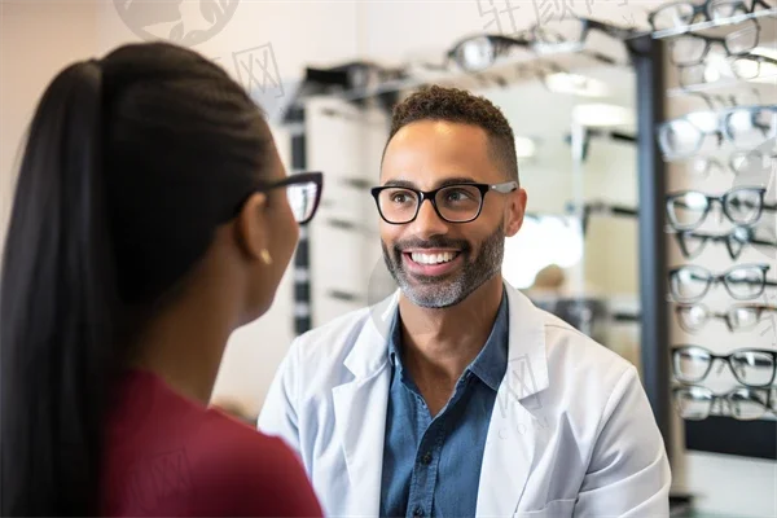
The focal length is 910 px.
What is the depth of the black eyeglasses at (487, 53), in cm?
134.2
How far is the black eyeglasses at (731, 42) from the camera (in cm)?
108.6
